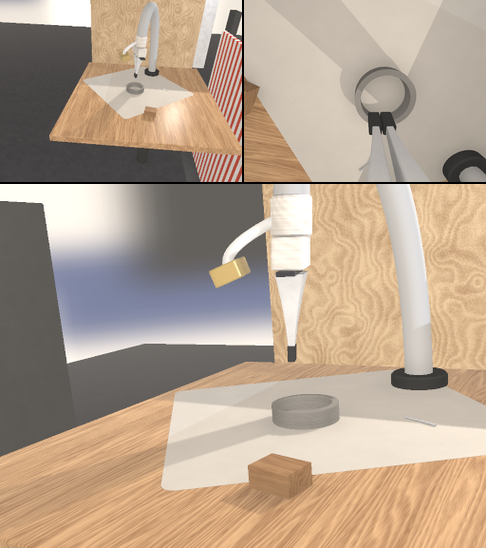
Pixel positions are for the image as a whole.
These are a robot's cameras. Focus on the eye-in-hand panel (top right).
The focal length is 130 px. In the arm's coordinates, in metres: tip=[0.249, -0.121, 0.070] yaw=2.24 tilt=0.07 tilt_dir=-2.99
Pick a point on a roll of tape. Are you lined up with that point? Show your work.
Roll of tape: at (406, 101)
Spot straight below the gripper: (370, 88)
Error right in the picture ≈ 0.059 m
Error up in the picture ≈ -0.020 m
Picture right, in the arm's axes = (cos(yaw), sin(yaw)) = (cos(2.24), sin(2.24)) = (-0.620, 0.784)
Picture up, in the arm's axes = (-sin(yaw), cos(yaw)) = (-0.784, -0.620)
Move = error right × picture right + error up × picture up = 0.059 × (-0.620, 0.784) + (-0.020) × (-0.784, -0.620) = (-0.021, 0.059) m
Target = tip + move = (0.249, -0.121) + (-0.021, 0.059) = (0.228, -0.062) m
Length of the move = √((-0.021)² + 0.059²) = 0.063 m
Lined up (within 0.02 m)? 0.063 ≥ 0.02, so no
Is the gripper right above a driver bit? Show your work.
Driver bit: at (364, 167)
Spot straight below the gripper: (370, 88)
Error right in the picture ≈ -0.010 m
Error up in the picture ≈ -0.169 m
Picture right, in the arm's axes = (cos(yaw), sin(yaw)) = (cos(2.24), sin(2.24)) = (-0.620, 0.784)
Picture up, in the arm's axes = (-sin(yaw), cos(yaw)) = (-0.784, -0.620)
Move = error right × picture right + error up × picture up = -0.010 × (-0.620, 0.784) + (-0.169) × (-0.784, -0.620) = (0.139, 0.097) m
Target = tip + move = (0.249, -0.121) + (0.139, 0.097) = (0.388, -0.024) m
Length of the move = √(0.139² + 0.097²) = 0.169 m
Lined up (within 0.02 m)? 0.169 ≥ 0.02, so no
